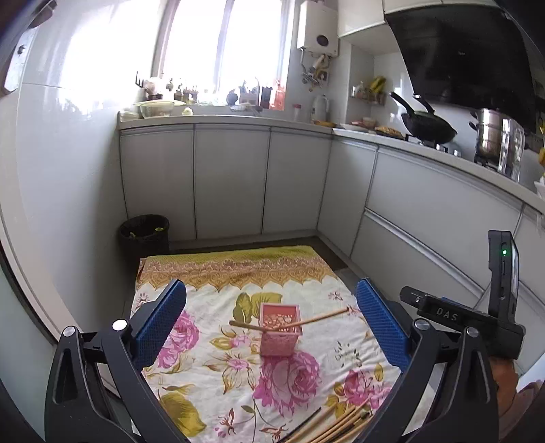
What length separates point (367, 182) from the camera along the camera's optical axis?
0.960 m

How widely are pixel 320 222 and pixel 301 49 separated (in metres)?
1.404

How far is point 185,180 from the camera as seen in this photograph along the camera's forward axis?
3.264 ft

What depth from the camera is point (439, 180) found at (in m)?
0.587

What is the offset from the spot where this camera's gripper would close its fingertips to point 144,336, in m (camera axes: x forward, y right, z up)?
(-0.068, -0.051, -0.010)

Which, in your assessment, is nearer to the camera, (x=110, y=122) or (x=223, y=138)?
(x=110, y=122)

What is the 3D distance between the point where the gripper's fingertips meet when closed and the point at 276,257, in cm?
57.3

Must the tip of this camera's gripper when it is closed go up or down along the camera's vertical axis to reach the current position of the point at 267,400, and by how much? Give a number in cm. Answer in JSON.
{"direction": "down", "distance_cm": 28.9}

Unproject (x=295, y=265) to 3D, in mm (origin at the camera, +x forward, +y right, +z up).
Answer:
(669, 72, -138)

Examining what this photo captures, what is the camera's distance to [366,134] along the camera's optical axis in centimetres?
89.0

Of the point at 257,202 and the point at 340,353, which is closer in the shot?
the point at 340,353

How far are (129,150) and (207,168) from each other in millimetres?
430

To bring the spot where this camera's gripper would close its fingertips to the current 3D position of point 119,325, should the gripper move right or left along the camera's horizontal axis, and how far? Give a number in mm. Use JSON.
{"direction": "left", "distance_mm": 61}

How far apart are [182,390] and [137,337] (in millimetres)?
357

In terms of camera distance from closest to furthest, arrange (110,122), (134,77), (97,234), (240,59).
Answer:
(97,234)
(110,122)
(134,77)
(240,59)

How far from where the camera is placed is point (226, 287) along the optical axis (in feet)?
1.793

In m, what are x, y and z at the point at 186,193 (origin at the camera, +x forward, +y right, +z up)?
(1.026, -0.448, 0.155)

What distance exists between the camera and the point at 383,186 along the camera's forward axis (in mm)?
867

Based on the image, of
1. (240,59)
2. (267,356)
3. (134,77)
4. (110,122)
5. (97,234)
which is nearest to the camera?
(267,356)

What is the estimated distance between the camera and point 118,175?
80.4cm

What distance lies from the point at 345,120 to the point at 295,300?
1.397 meters

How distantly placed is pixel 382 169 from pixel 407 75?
0.964m

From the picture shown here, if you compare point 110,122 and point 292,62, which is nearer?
point 110,122

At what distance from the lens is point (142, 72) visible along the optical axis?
2.937 feet

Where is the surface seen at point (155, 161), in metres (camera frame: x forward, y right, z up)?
(0.891, -0.581, 0.305)

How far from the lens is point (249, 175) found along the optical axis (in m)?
1.110

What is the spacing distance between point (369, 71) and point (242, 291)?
1.826 m
